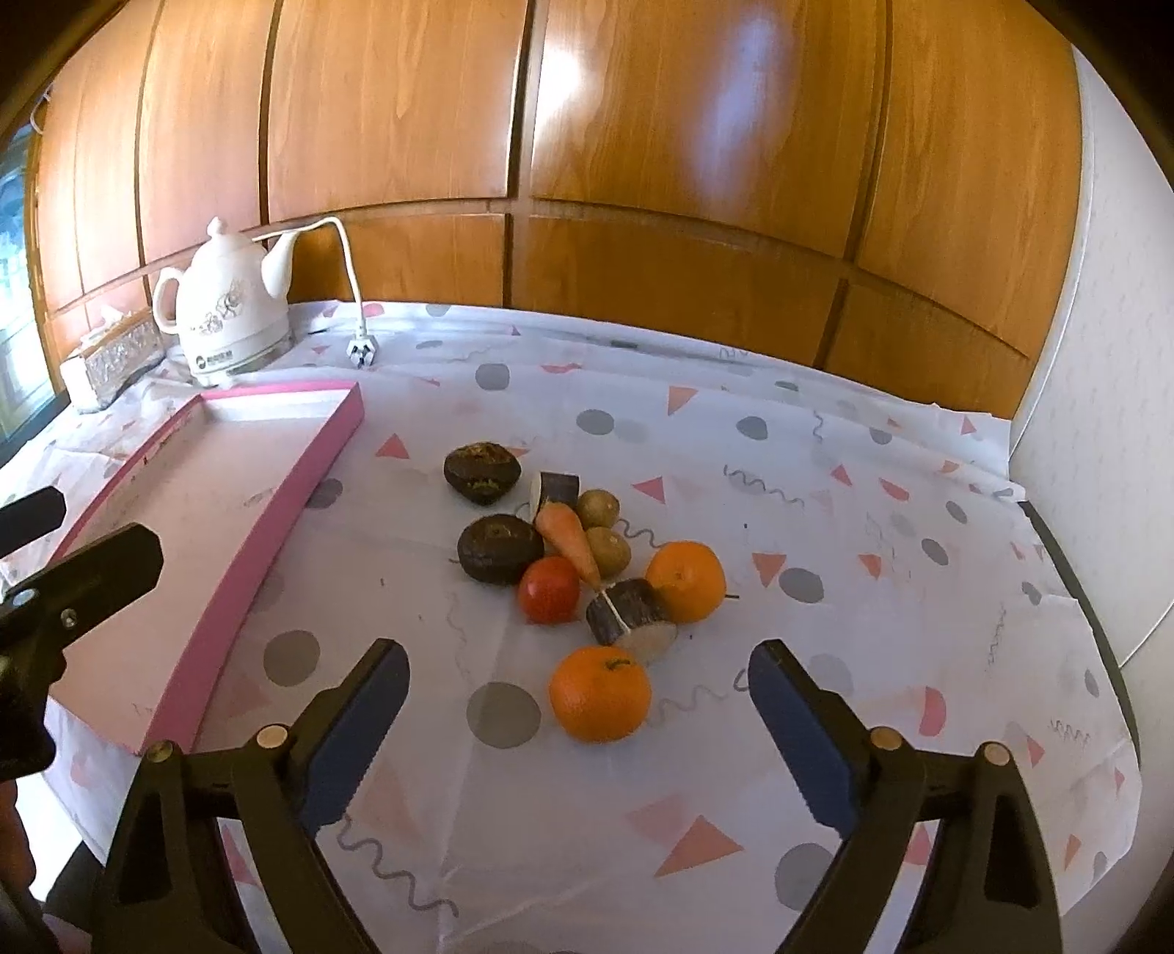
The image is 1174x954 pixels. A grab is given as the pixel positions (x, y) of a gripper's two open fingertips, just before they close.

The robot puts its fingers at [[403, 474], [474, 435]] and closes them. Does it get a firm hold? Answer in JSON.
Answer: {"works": false, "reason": "misses"}

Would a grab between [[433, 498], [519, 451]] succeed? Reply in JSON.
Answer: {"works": true}

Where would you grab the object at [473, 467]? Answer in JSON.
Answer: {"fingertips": [[426, 503], [533, 451]]}

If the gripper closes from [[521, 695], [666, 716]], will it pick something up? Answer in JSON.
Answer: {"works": true}

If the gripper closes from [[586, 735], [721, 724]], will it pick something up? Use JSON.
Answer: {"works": false, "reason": "finger_hits_object"}

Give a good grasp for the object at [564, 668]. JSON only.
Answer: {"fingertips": [[524, 680], [666, 727]]}

